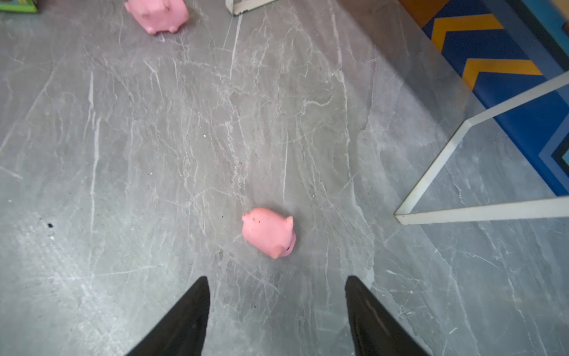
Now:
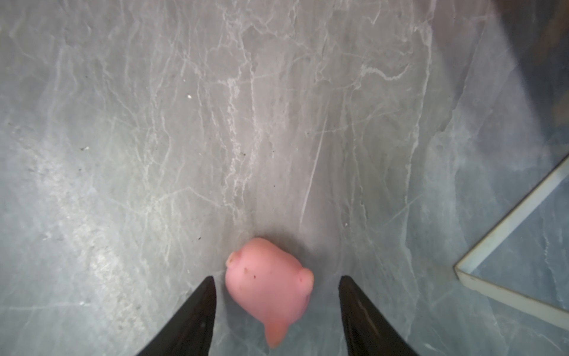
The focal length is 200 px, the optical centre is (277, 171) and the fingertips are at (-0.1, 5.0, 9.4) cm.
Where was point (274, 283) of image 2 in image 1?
[271, 224]
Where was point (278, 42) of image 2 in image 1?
[251, 97]
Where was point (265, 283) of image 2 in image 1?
[266, 225]
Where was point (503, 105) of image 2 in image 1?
[401, 107]
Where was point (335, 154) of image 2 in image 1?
[297, 154]
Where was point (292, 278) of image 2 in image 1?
[281, 222]
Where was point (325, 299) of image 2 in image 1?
[309, 246]
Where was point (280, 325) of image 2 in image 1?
[278, 248]
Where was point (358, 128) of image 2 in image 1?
[309, 136]
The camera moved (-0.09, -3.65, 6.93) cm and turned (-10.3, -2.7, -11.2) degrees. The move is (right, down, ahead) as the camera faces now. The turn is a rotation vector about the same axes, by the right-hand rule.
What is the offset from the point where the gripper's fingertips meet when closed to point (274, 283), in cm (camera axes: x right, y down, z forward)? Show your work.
Match in image 1: (271, 224)
Lens distortion: small
With the camera's turn undone = (271, 224) rotated by (10.3, 2.7, 11.2) degrees = (274, 186)
Disparity in y = 186 - 283 = -97 px
Pixels from centre = 186 - 171 = 15 px
Depth = (focal length * move down - pixels from centre * move ahead) / disparity = (200 * (-3.65) - 15 * 6.93) / (-97) = (-730 - 103.95) / (-97) = -833.95 / (-97) = 8.6 cm
Right of the camera ~ -0.1 cm
Down from the camera ~ 4.5 cm
From the fingertips = (right, down, depth) - fingertips = (-0.1, 4.5, 8.6) - (-0.1, 5.0, 9.4) = (0.0, -0.5, -0.8) cm
Between the fingers? yes
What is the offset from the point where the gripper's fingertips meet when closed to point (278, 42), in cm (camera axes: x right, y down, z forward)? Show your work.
Match in image 1: (251, 97)
Lens distortion: small
With the camera's turn undone = (251, 97) rotated by (10.3, 2.7, 11.2) degrees = (278, 50)
Disparity in y = 50 - 42 = 8 px, too small to triangulate
Depth ~ 12.0 cm
Right of the camera ~ 0.1 cm
Down from the camera ~ -7.2 cm
From the fingertips = (right, down, depth) - fingertips = (0.1, -7.2, 12.0) - (-0.1, 5.0, 9.4) = (0.2, -12.2, 2.6) cm
Between the fingers? no
